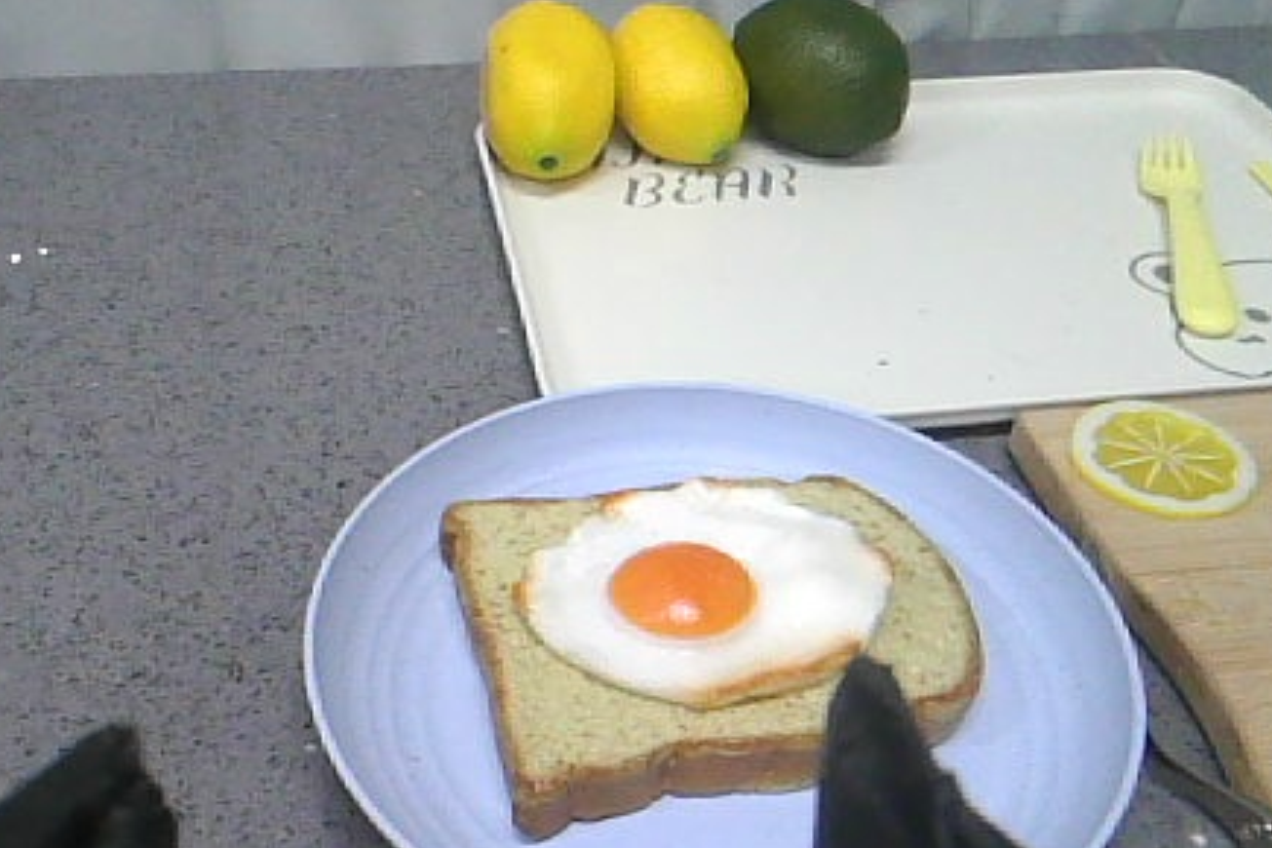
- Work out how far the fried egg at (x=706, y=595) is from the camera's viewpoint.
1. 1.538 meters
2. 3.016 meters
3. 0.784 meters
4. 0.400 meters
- 4
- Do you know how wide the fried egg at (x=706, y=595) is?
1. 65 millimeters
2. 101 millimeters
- 2
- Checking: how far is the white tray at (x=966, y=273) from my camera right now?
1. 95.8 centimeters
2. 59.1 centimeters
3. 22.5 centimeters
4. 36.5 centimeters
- 2
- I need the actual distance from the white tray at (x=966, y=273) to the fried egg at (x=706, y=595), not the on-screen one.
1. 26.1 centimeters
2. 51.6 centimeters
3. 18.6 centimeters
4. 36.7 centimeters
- 1
